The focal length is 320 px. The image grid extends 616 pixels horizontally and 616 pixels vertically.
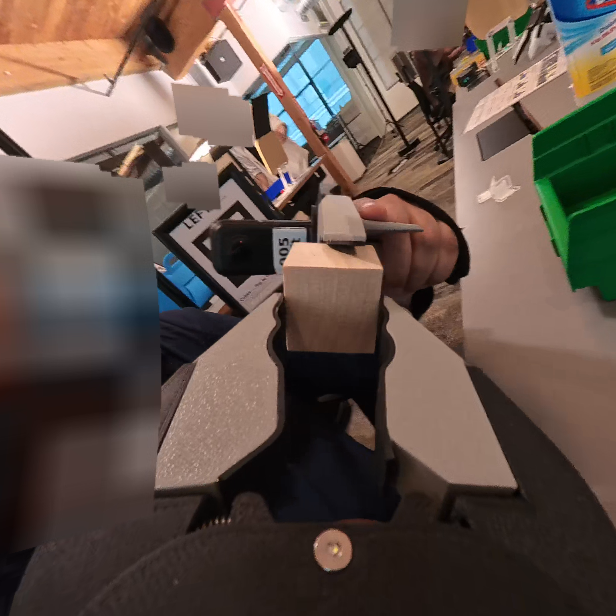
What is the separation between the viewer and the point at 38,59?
145.39 inches

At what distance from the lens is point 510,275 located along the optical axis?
37.4 centimetres

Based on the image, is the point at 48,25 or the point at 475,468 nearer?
the point at 475,468

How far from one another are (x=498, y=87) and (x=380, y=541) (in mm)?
1462

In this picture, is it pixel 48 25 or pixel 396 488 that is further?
pixel 48 25

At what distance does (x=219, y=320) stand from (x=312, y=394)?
17.4 cm

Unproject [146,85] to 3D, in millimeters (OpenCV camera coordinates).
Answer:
(-2115, -2924, 4676)

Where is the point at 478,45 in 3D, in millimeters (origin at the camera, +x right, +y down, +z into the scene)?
(1043, -1579, 1991)

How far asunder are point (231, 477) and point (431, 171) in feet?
13.426

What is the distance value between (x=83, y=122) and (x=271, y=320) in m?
4.857

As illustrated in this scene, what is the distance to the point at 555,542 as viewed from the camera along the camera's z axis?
4.9 centimetres

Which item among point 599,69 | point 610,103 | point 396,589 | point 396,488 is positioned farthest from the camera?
point 599,69

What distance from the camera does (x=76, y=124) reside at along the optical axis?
3.782 meters

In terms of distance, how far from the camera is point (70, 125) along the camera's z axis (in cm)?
372.2

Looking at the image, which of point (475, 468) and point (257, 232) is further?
point (257, 232)

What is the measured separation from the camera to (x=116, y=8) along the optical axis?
13.292 ft

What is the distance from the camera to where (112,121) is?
13.431ft

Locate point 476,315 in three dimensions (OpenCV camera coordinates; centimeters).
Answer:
(19.8, 1.0, 36.4)

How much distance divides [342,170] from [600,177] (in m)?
5.120

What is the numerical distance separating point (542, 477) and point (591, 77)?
763 millimetres

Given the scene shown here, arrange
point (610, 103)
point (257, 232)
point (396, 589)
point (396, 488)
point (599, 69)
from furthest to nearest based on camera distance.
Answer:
point (599, 69) > point (610, 103) > point (257, 232) > point (396, 488) > point (396, 589)

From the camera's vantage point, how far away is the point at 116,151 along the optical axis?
404.7cm

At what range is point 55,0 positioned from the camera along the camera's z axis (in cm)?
346.0
